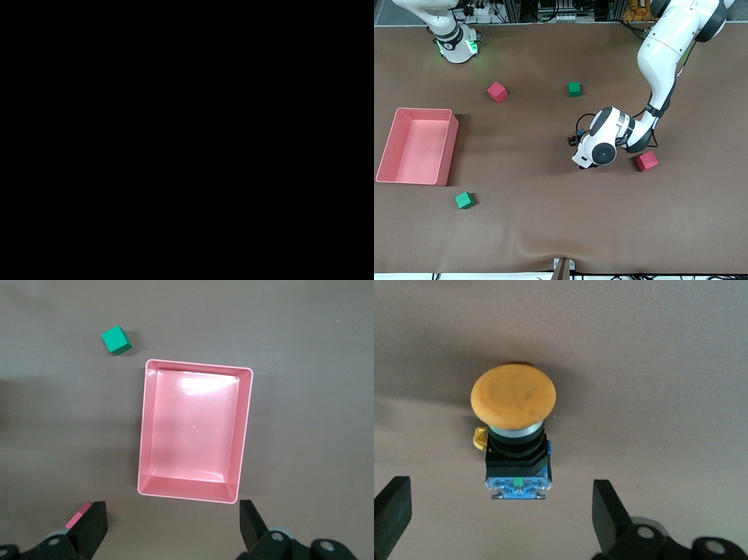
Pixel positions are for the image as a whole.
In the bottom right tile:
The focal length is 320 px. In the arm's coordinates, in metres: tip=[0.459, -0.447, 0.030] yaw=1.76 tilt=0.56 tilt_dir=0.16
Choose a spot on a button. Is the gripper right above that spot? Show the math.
Button: at (513, 414)
Spot straight below the gripper: (503, 480)
Error right in the picture ≈ 0.007 m
Error up in the picture ≈ 0.055 m
Picture right, in the arm's axes = (cos(yaw), sin(yaw)) = (cos(1.76), sin(1.76)) = (-0.188, 0.982)
Picture up, in the arm's axes = (-sin(yaw), cos(yaw)) = (-0.982, -0.188)
Move = error right × picture right + error up × picture up = 0.007 × (-0.188, 0.982) + 0.055 × (-0.982, -0.188) = (-0.055, -0.003) m
Target = tip + move = (0.459, -0.447) + (-0.055, -0.003) = (0.404, -0.450) m
Distance to move = √((-0.055)² + (-0.003)²) = 0.055 m
Lined up (within 0.02 m)? 0.055 ≥ 0.02, so no
